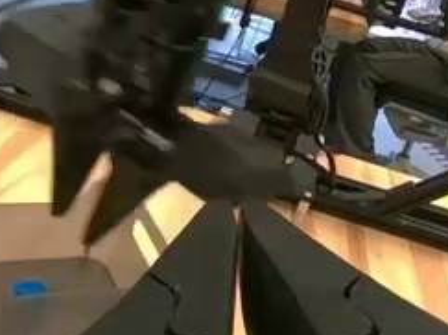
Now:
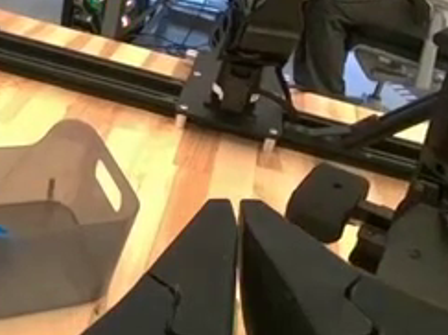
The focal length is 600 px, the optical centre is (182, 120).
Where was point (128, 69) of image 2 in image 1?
hidden
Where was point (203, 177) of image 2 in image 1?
hidden
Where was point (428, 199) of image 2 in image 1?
moved
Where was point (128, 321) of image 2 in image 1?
on the gripper
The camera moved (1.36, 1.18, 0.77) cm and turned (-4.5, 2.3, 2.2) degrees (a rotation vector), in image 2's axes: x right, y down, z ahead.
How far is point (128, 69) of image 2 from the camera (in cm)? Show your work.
In image 1: hidden, so can't triangulate
Depth by eye ≈ 77.6 cm
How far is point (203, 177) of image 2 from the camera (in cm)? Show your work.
In image 1: hidden, so can't triangulate
Depth by eye ≈ 62.4 cm
